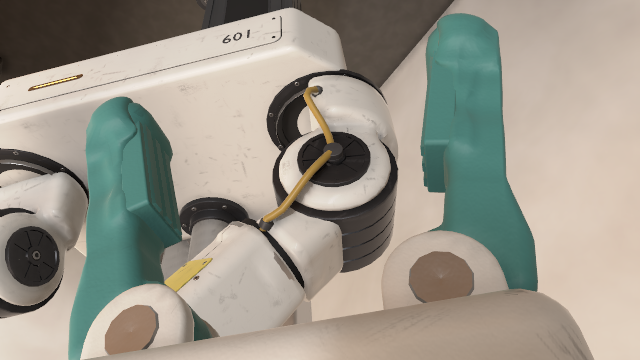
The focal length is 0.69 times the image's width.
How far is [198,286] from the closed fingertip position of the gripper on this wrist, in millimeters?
208

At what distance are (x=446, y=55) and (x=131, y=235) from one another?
7.7cm

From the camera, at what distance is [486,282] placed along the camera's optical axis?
0.210 feet

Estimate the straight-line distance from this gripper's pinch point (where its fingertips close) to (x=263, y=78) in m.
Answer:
0.316

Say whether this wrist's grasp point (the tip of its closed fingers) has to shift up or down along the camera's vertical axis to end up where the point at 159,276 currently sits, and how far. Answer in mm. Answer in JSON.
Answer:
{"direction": "down", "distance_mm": 45}

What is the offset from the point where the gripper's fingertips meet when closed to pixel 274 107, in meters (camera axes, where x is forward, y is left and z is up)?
(0.329, 0.037, 0.049)

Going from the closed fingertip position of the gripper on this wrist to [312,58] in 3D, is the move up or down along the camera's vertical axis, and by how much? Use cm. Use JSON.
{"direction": "up", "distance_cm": 8.8}

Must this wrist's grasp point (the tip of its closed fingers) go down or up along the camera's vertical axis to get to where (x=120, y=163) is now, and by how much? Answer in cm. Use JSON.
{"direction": "down", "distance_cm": 2.1}

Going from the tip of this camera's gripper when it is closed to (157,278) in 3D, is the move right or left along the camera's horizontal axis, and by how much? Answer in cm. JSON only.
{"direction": "left", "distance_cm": 2.5}

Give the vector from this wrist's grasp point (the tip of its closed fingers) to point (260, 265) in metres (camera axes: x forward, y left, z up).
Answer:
(0.198, 0.034, -0.086)

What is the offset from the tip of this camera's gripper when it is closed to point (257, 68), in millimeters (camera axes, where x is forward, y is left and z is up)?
(296, 50, 80)

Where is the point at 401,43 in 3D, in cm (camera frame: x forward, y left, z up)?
(173.8, -31.9, 53.3)

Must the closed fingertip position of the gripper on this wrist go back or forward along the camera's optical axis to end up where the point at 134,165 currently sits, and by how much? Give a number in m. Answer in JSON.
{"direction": "back", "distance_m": 0.019}

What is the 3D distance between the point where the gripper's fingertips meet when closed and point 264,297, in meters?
0.225

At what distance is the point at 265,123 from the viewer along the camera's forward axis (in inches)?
18.36

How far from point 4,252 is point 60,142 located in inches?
4.82

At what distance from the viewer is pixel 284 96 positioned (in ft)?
1.443

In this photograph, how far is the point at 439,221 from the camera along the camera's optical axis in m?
1.324

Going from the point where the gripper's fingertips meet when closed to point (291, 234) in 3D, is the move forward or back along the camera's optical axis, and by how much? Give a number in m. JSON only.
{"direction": "forward", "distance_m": 0.210}

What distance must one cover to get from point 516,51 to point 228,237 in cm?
120.1
